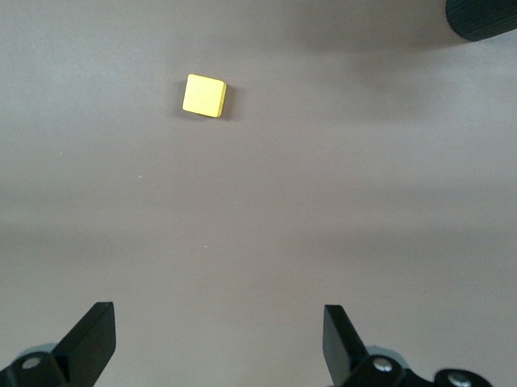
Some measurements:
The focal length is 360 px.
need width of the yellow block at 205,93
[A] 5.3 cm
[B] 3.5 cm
[A]
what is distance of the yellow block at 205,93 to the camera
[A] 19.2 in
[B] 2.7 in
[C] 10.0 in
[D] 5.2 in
[A]
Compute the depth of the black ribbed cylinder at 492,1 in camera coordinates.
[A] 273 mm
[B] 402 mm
[B]
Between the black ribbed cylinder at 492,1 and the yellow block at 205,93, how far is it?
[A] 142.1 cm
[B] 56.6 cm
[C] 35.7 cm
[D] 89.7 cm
[C]
